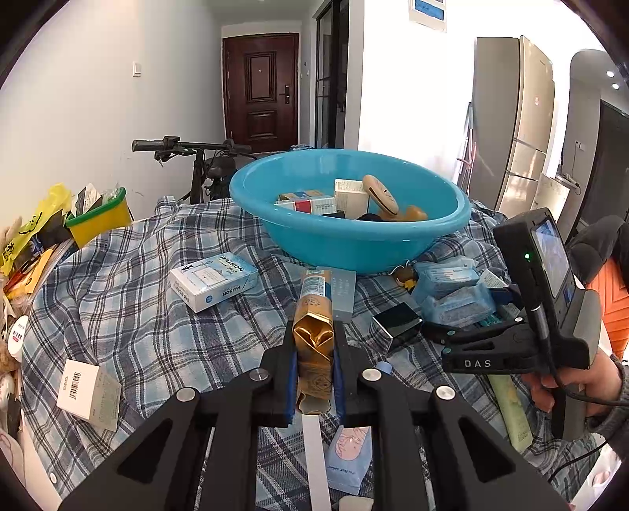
The spot at (341, 429) has a depth from the camera of 0.144 metres.
Depth comparison of the spot at (415, 81) and the spot at (497, 302): the farther is the spot at (415, 81).
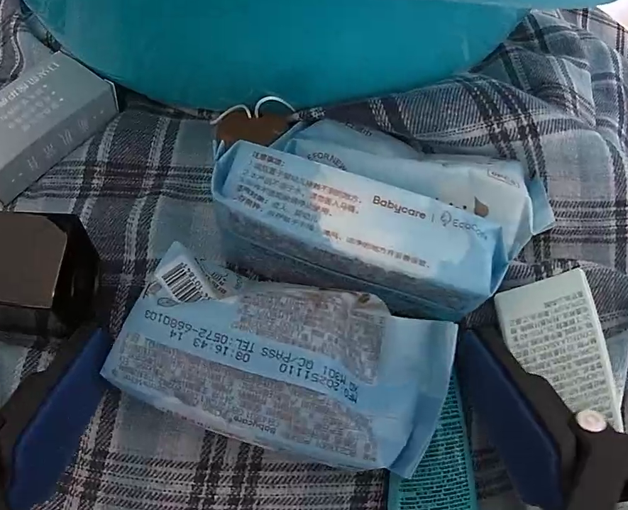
The spot at (40, 386) has a depth from the camera of 0.077 metres.
Depth comparison of the spot at (140, 141) and the spot at (397, 52): the farther is the spot at (140, 141).
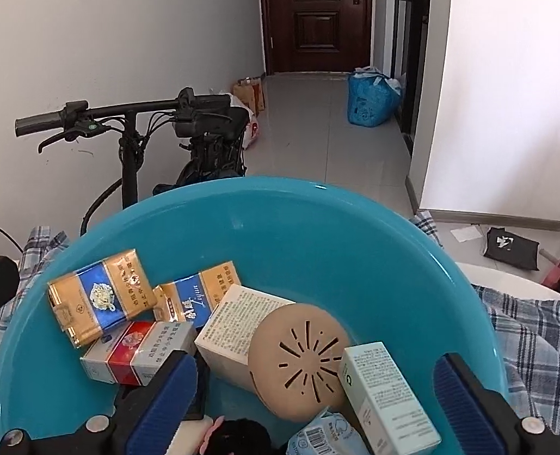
The spot at (474, 429) has a depth from the camera of 0.065 metres.
Depth comparison of the spot at (233, 135) and the spot at (240, 290): the farther is the spot at (233, 135).
